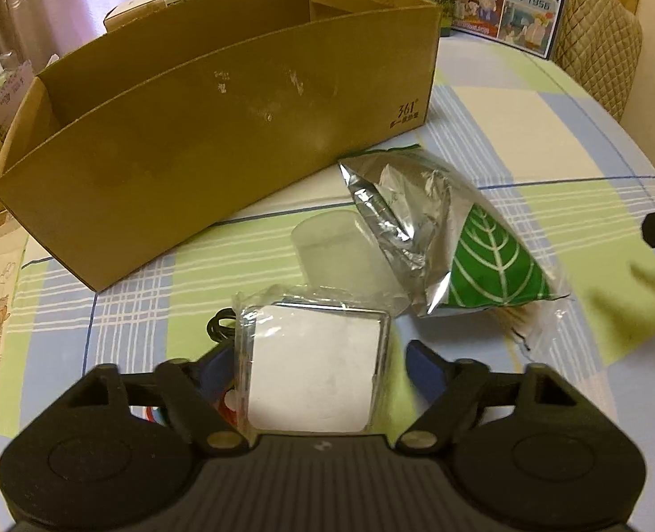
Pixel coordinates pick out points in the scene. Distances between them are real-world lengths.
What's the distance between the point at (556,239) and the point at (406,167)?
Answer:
14.1 centimeters
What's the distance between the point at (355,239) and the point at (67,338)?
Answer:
23.0 centimeters
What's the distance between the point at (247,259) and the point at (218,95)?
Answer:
10.9 centimeters
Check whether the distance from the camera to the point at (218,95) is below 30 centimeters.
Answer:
yep
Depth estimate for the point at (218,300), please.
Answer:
20.6 centimeters
